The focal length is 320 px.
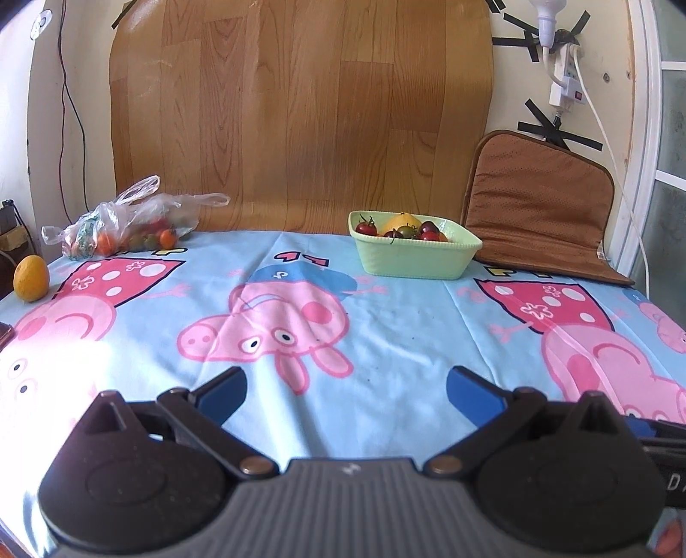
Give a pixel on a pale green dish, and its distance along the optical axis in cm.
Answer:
(413, 257), 37.6 cm

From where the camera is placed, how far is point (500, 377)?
237 millimetres

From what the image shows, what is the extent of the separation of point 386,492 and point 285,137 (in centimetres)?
56.7

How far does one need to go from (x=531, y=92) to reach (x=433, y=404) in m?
0.598

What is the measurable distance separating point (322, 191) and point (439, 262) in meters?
0.286

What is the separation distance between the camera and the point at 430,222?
425 millimetres

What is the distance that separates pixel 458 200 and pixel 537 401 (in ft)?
1.797

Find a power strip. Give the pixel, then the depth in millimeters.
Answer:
(565,81), 374 millimeters

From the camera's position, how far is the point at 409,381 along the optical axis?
9.18 inches

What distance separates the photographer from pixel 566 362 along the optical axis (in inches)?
9.90

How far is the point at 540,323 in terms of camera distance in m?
0.311

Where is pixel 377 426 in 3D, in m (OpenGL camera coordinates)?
(0.017, -0.086, -0.196)

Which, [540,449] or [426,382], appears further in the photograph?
[426,382]

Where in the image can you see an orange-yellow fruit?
(30,279)

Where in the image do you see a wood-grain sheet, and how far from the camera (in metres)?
(299, 115), 0.485 metres

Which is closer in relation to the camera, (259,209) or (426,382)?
(426,382)

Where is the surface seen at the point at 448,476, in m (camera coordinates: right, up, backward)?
(0.020, -0.037, -0.055)

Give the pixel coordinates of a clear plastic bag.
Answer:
(128, 225)

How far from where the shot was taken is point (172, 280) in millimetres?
351

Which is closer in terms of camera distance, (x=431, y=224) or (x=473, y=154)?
(x=431, y=224)

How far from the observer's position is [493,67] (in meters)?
0.411

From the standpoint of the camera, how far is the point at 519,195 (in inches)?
21.00

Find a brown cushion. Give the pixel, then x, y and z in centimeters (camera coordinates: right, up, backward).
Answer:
[535,206], at (36.6, 17.6, -54.2)
